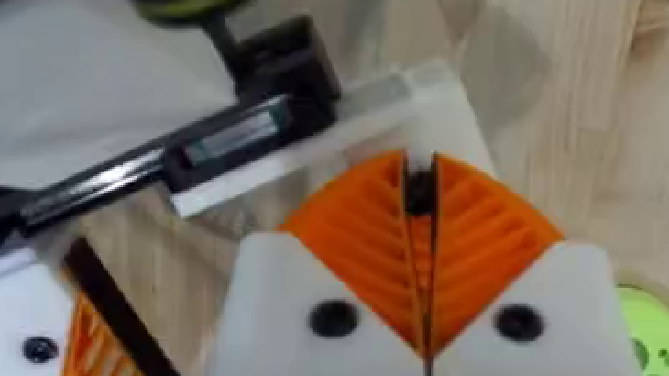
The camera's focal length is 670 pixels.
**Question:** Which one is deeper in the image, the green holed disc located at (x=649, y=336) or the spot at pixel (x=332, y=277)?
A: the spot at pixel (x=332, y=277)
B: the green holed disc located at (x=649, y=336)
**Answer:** B

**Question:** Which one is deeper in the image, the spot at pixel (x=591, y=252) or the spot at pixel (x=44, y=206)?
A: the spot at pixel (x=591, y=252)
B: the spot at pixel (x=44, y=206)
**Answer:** B

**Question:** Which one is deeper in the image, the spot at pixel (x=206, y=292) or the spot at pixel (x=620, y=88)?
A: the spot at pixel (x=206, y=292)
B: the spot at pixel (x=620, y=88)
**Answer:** A

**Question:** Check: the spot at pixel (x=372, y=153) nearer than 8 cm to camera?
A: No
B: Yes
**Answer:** A

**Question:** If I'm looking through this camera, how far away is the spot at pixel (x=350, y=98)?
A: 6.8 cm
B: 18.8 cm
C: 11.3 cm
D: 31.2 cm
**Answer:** B

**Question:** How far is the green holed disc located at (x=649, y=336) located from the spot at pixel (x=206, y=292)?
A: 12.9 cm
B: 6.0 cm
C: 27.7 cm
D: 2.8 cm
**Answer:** C

